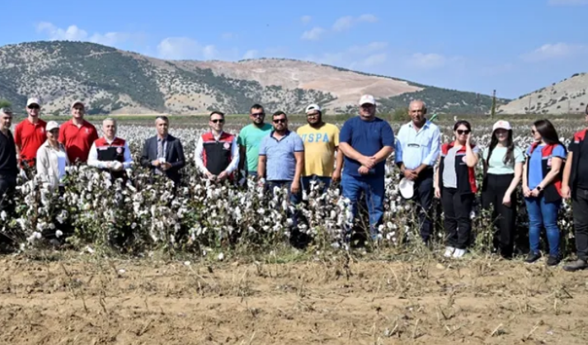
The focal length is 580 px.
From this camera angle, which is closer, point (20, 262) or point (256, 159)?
point (20, 262)

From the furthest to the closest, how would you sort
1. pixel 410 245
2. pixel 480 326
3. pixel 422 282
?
pixel 410 245, pixel 422 282, pixel 480 326

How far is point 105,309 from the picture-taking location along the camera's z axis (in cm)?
510

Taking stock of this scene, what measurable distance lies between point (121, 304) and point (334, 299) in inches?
78.6

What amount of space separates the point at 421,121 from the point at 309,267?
2.24m

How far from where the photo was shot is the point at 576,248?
6.72 meters

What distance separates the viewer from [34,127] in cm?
780

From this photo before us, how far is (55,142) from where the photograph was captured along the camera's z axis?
7.27 m

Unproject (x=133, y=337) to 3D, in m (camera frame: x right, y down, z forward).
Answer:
(-1.29, 1.32, 4.63)

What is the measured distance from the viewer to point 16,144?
7.80m

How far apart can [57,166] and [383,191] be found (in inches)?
161

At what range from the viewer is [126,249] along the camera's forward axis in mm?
7090

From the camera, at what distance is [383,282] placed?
19.6ft

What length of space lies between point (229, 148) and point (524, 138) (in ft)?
36.1

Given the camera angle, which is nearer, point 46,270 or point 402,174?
point 46,270

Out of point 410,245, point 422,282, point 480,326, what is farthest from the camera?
point 410,245

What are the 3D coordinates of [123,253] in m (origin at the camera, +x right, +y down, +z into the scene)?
(-2.08, 0.99, 7.02)

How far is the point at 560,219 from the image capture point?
24.2ft

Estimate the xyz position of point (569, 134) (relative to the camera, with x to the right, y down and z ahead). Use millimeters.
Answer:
(10737, -1498, 23012)

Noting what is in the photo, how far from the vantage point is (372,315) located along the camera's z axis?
5153 millimetres

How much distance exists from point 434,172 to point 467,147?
0.65 m

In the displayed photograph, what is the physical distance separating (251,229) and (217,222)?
41cm
